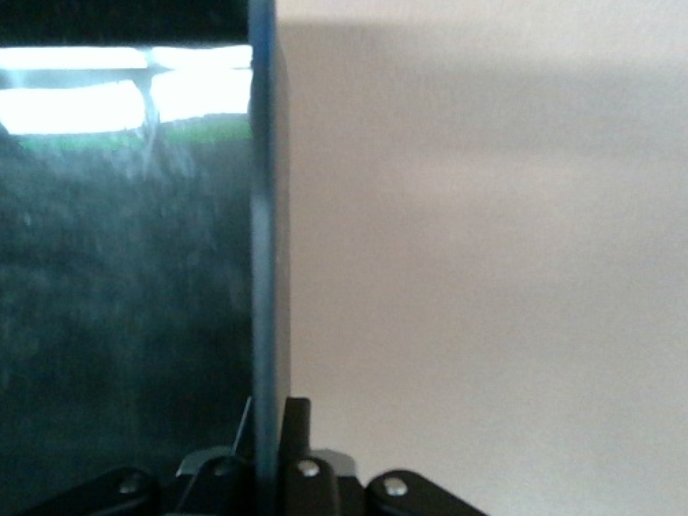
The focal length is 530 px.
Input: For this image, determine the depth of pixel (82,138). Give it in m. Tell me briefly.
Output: Pixel (82,138) sits 0.191 m from the camera.
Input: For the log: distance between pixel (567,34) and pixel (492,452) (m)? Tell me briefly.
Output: A straight line from pixel (567,34) to pixel (492,452) would be 0.193 m long.
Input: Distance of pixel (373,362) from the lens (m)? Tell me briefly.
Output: Pixel (373,362) sits 0.245 m from the camera.
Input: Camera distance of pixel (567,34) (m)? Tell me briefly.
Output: The distance from the camera to pixel (567,34) is 0.193 m.
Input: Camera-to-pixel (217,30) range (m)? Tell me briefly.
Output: Along the camera's viewing axis, pixel (217,30) is 0.170 m out.
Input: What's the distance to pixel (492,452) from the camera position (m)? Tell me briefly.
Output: Pixel (492,452) sits 0.267 m from the camera.
